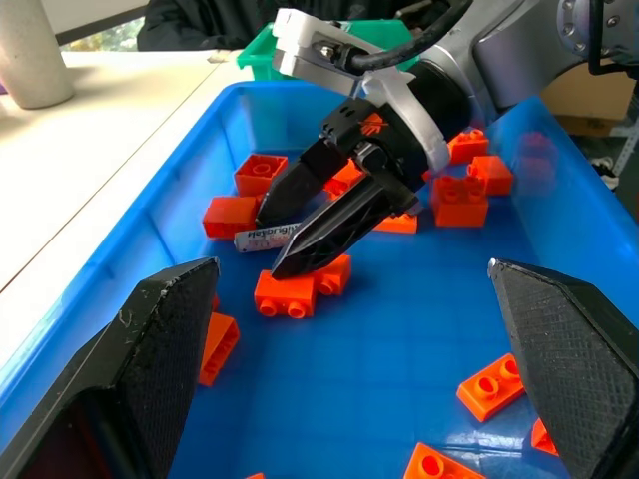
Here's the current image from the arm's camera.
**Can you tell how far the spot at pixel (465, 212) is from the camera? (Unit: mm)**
That's 248 millimeters.

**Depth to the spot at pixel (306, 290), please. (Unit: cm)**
20.2 centimeters from the camera.

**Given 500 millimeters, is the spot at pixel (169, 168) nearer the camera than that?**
yes

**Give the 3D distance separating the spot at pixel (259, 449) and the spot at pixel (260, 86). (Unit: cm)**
Looks like 26.8 centimeters.

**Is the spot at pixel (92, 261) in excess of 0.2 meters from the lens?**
no

